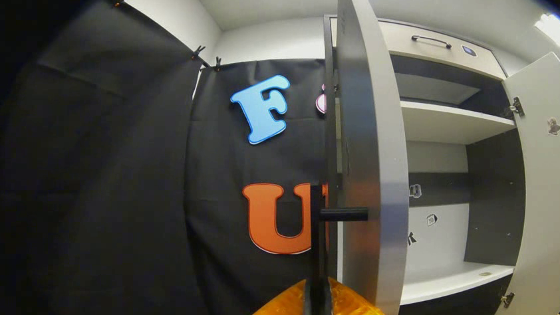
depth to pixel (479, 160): 45.8 cm
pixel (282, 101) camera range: 83.8 cm
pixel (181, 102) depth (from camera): 73.0 cm
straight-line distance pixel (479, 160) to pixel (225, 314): 112.1 cm
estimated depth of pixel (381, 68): 12.1 cm
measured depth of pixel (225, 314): 59.8 cm
